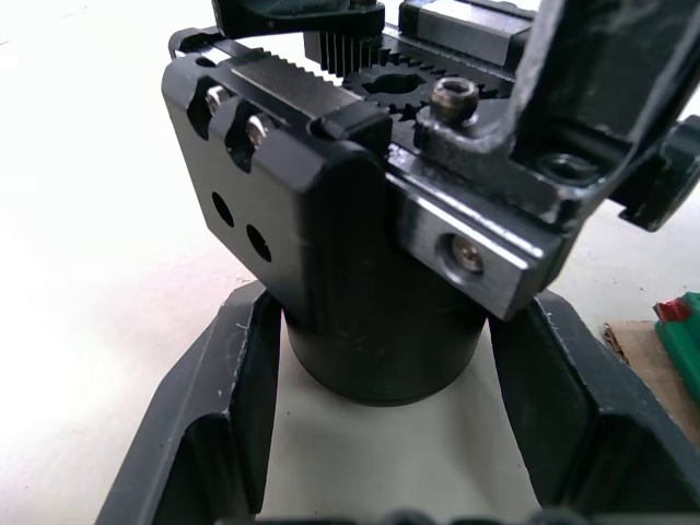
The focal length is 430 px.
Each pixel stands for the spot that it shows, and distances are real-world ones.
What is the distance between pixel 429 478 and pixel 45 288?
0.345 ft

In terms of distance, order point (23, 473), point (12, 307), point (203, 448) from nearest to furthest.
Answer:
1. point (203, 448)
2. point (23, 473)
3. point (12, 307)

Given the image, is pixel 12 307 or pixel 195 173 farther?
pixel 12 307

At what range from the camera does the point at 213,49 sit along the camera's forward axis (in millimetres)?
67

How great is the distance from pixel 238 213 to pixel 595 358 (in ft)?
0.18

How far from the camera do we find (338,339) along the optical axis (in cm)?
7.2

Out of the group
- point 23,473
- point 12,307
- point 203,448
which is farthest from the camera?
point 12,307

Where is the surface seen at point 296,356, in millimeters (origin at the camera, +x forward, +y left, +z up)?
(97, 12, -21)

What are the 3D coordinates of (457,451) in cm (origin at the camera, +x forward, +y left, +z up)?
(8.6, -2.2, -3.8)

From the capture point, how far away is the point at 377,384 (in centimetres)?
8.1

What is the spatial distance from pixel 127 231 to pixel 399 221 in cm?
9.9

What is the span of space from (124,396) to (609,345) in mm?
113

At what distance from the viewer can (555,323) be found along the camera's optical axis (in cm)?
6.7

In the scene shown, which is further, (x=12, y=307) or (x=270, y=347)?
(x=12, y=307)

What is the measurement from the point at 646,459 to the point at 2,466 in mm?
110

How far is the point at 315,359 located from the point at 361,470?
24 millimetres

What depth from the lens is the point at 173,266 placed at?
116 millimetres

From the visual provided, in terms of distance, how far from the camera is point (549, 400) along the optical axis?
0.211ft

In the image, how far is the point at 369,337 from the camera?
0.07 meters

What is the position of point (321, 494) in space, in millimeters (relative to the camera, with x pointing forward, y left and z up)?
(80, 6, -44)

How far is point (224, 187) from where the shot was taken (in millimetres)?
62

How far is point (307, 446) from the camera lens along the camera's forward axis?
0.283ft

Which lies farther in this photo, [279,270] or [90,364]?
[90,364]
